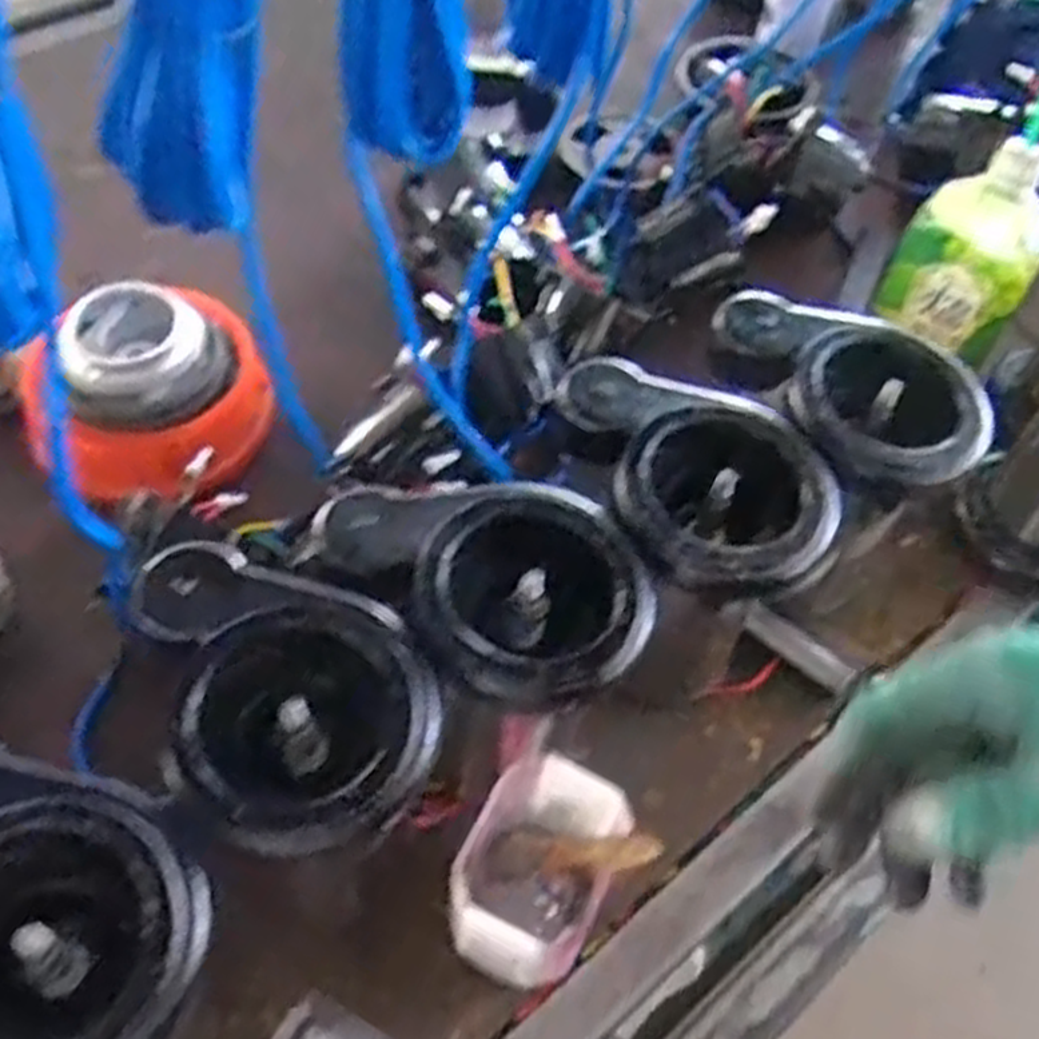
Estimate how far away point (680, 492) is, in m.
0.548
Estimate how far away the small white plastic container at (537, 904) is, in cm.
56.7
